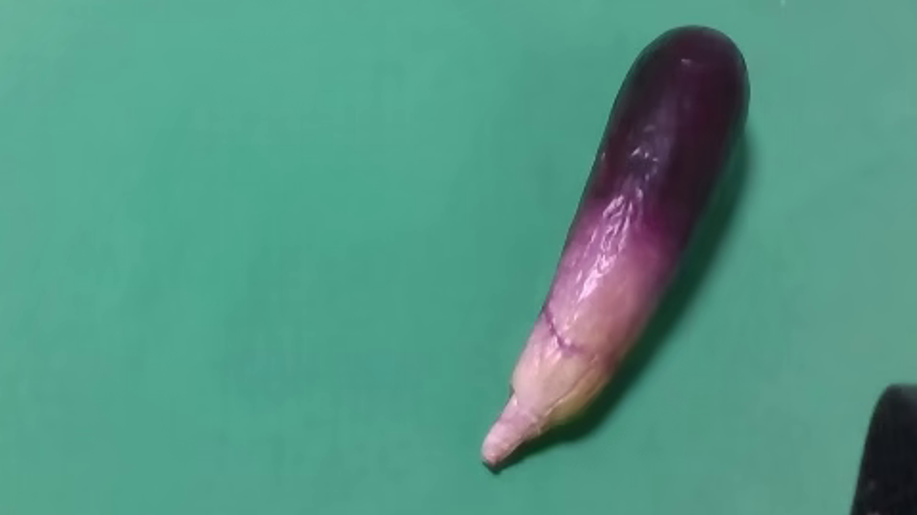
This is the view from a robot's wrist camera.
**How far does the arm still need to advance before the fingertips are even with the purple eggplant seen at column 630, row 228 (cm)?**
22.3cm from the fingertips.

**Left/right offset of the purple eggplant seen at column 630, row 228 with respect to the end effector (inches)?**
Best guess: 3.6in right.

